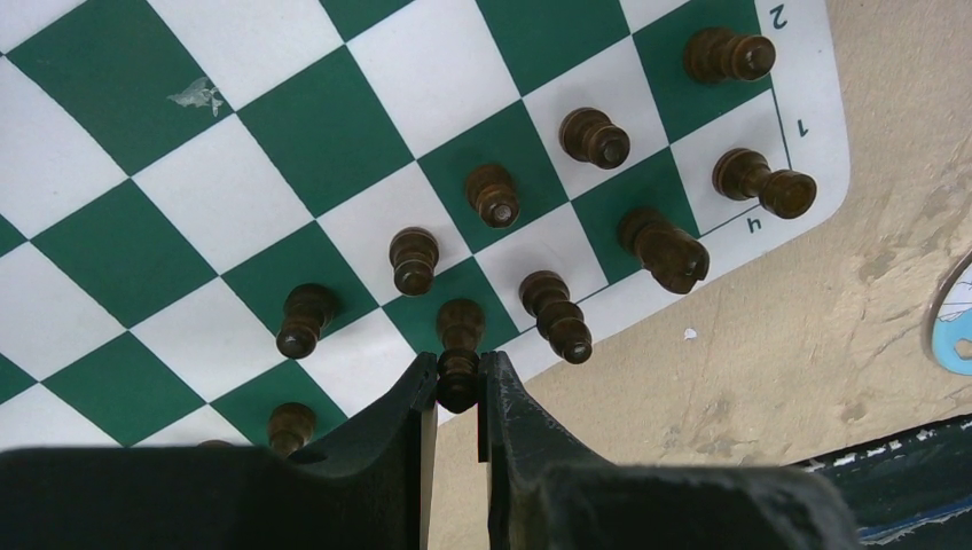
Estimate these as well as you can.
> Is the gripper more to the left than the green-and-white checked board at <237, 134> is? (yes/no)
No
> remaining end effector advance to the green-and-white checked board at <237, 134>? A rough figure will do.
4 centimetres
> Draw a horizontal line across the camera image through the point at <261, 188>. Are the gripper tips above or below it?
Below
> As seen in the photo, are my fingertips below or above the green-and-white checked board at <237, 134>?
Below
